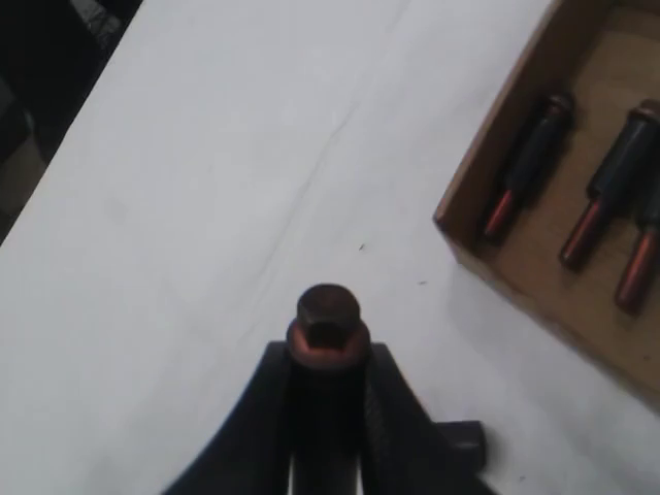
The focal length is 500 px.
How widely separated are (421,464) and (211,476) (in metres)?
0.031

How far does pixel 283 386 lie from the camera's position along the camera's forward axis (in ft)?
0.321

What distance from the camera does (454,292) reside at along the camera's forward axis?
0.883 ft

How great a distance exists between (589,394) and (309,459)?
0.165 meters

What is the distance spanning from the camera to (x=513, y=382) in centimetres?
23.9

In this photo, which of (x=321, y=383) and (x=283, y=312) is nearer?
(x=321, y=383)

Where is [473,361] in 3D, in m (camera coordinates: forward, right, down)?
(0.251, 0.068, 0.067)

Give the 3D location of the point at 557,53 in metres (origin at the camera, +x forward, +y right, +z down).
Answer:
(0.258, 0.112, -0.087)

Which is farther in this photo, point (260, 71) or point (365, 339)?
point (260, 71)

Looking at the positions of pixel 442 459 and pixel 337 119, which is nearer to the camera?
pixel 442 459

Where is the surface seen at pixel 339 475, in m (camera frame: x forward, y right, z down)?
(0.110, 0.001, 0.054)

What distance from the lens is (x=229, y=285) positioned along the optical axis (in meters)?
0.353

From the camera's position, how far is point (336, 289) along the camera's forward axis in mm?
108

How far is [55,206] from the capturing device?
0.531m

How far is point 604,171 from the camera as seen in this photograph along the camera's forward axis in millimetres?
238

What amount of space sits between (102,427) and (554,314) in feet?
1.025

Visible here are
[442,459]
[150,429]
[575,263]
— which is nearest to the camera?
[442,459]

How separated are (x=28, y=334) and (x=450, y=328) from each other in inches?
15.48

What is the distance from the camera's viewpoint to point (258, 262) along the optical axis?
1.135 ft

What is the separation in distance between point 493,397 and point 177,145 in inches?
13.42

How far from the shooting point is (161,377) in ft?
1.156

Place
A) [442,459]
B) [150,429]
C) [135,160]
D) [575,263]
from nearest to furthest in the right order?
1. [442,459]
2. [575,263]
3. [150,429]
4. [135,160]

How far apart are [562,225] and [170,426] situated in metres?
0.268
